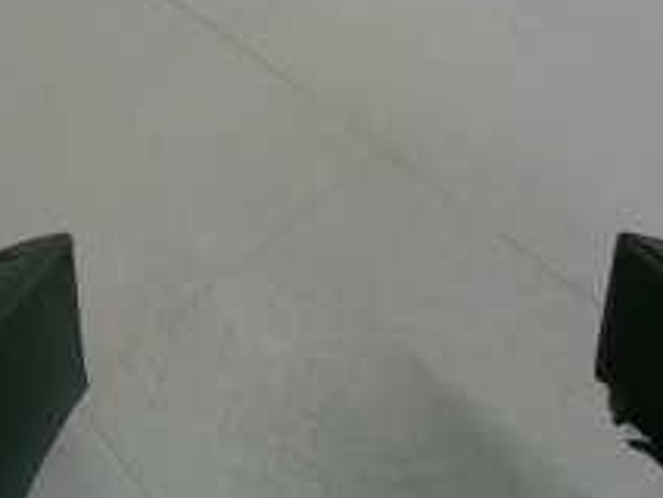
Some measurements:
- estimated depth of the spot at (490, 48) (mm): 196
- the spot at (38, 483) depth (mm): 124
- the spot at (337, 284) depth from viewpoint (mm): 151
